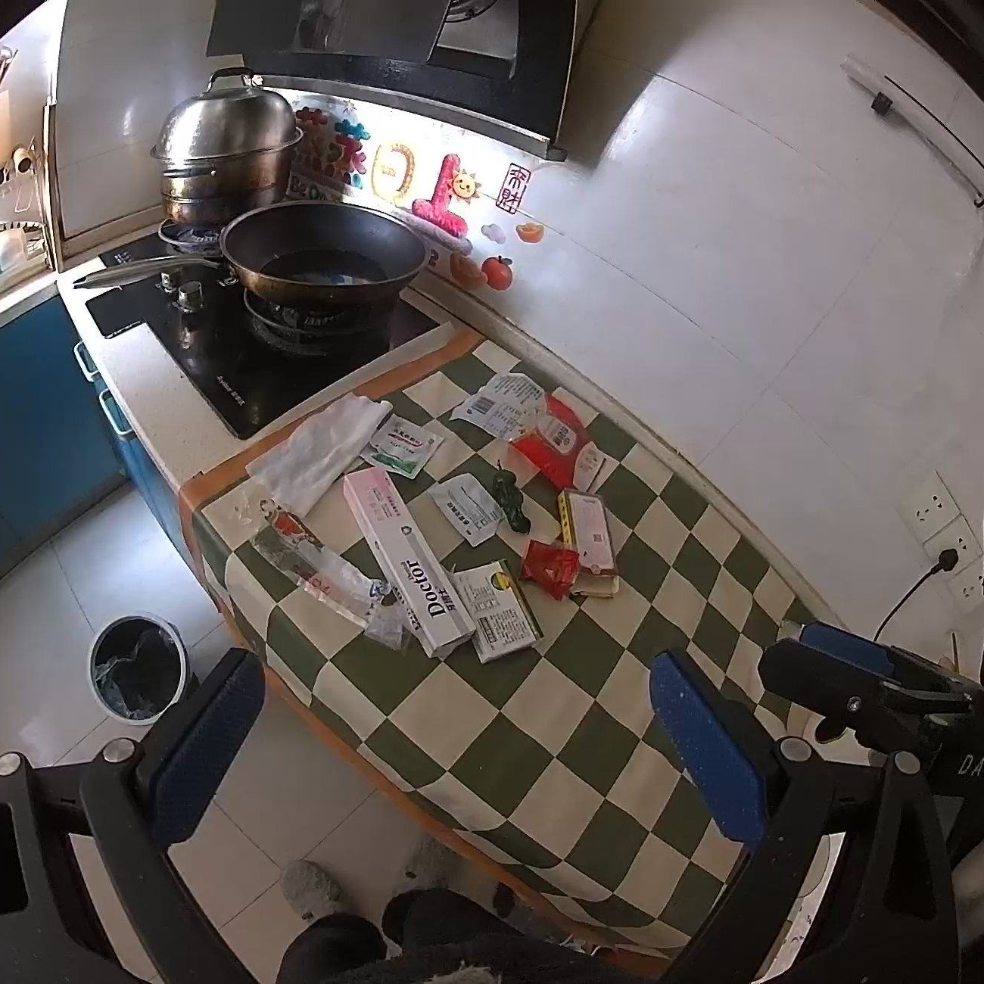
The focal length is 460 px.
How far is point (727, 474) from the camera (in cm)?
63.3
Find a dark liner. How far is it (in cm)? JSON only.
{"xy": [139, 669], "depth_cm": 82.4}
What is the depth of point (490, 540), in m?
0.537
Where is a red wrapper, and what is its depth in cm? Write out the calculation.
Location: (548, 566)
Opposite edges: (523, 559), (574, 579)
Size in the image = sqrt((574 - 523)^2 + (579 - 559)^2) = 55 px
Actual size: about 6.4 cm
Depth = focal length * actual size / size in the image = 460 * 6.4 / 55 = 53.5 cm
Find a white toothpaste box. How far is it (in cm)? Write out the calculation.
Location: (407, 559)
Opposite edges: (383, 572), (429, 546)
Size in the image = sqrt((429 - 383)^2 + (572 - 546)^2) = 53 px
Actual size: about 5.3 cm
Depth = focal length * actual size / size in the image = 460 * 5.3 / 53 = 46.0 cm
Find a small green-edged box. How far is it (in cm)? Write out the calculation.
Location: (497, 609)
Opposite edges: (482, 565), (512, 652)
Size in the image = sqrt((512 - 482)^2 + (652 - 565)^2) = 92 px
Actual size: about 9.7 cm
Depth = focal length * actual size / size in the image = 460 * 9.7 / 92 = 48.5 cm
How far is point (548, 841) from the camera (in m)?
0.359
